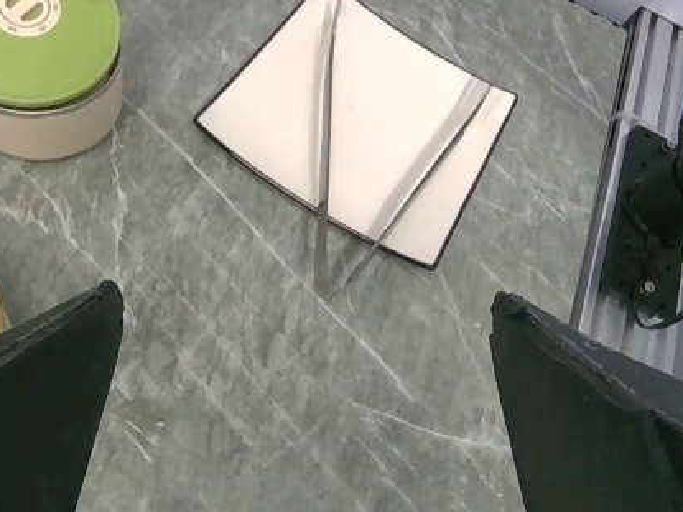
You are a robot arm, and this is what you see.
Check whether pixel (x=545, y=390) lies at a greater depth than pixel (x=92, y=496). No.
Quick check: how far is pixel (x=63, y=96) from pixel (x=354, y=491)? About 0.317 m.
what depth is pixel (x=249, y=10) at About 0.569 m.
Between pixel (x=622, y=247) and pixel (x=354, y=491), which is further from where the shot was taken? Pixel (x=622, y=247).
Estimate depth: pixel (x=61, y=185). About 0.453 m.
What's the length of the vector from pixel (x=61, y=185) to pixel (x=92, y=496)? About 0.212 m.
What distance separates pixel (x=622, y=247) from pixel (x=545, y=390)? About 0.502 m.
